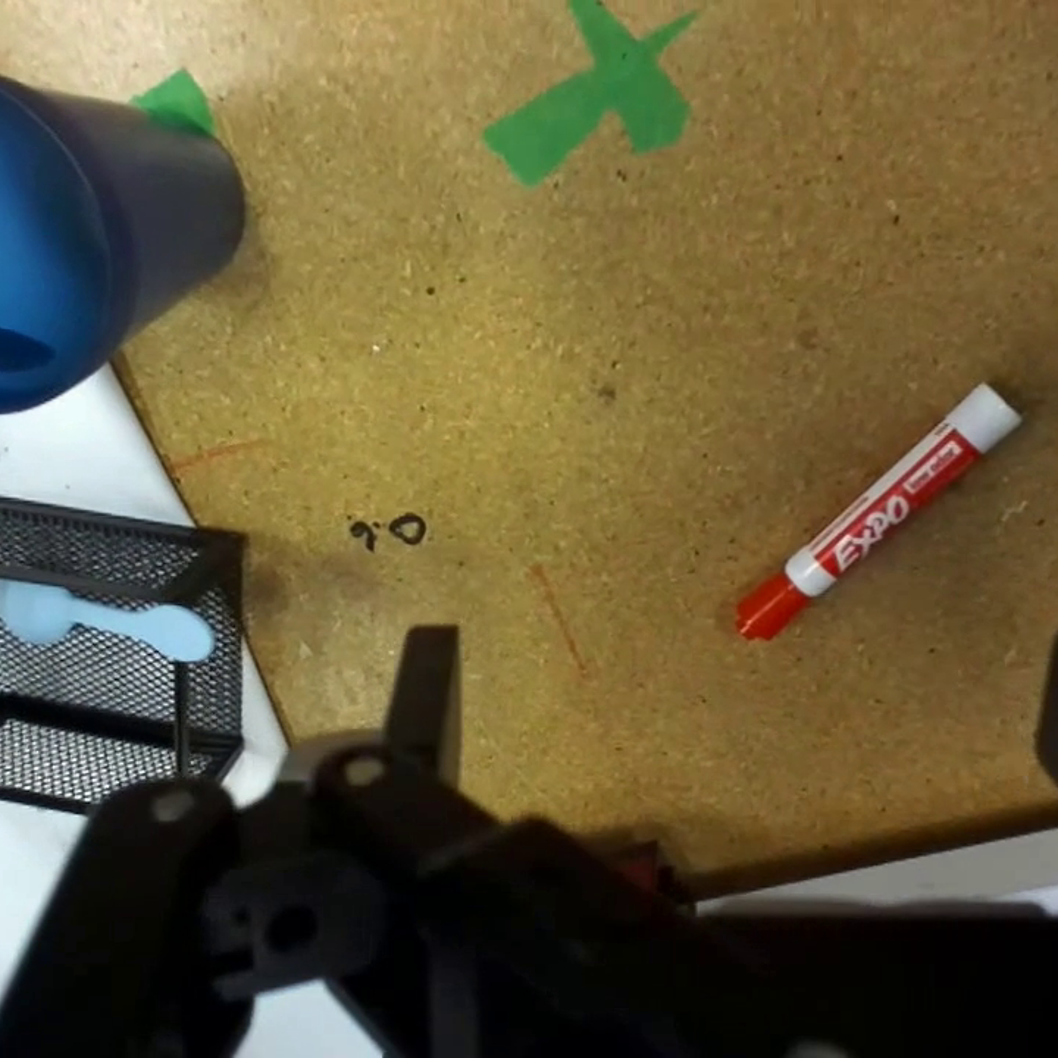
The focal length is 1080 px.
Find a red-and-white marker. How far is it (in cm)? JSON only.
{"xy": [979, 423], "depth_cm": 35.4}
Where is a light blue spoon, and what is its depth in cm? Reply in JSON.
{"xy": [38, 607], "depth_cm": 41.9}
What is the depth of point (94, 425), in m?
0.41
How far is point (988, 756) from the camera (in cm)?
41.9
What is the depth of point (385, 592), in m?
0.43
